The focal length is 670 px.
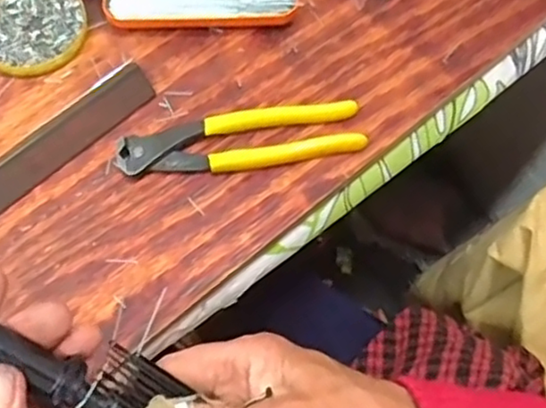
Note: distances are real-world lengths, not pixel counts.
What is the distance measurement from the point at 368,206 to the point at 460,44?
0.776 m

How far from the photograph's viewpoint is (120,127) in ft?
1.539

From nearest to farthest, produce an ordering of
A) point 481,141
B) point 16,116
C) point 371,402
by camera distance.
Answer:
1. point 371,402
2. point 16,116
3. point 481,141

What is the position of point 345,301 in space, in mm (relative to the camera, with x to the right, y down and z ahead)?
(130, 175, 1210)

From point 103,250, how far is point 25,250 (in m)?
0.051

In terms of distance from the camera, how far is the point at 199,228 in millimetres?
440

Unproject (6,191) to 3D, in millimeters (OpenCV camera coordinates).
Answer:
(-179, -8, 440)

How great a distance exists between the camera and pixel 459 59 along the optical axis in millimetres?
496

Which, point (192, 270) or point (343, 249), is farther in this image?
point (343, 249)

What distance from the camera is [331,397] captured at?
270mm

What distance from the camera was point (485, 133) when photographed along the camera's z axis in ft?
3.603

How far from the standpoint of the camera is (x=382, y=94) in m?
0.479

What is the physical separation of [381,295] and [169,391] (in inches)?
37.08

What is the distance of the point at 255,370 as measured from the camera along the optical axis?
290mm

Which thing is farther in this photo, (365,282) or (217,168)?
(365,282)

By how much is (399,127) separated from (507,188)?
2.428 ft

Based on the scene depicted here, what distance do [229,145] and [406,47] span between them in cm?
15.5

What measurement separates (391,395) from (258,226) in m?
0.181

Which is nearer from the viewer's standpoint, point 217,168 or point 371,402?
point 371,402

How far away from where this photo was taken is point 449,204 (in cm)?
122.8

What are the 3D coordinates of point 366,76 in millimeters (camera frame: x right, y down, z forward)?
(68, -93, 485)

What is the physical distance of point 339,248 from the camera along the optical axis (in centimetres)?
121.6

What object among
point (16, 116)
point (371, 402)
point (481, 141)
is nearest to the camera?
point (371, 402)
